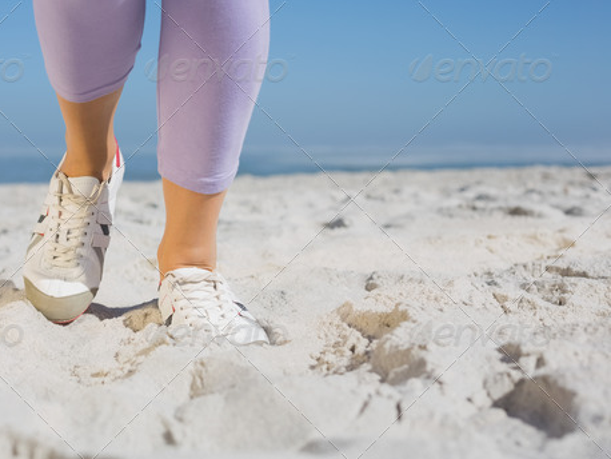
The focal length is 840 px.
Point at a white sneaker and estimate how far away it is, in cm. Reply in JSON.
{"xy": [71, 243], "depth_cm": 104.6}
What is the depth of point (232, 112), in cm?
91.0
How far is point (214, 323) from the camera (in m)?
0.940
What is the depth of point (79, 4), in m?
0.870
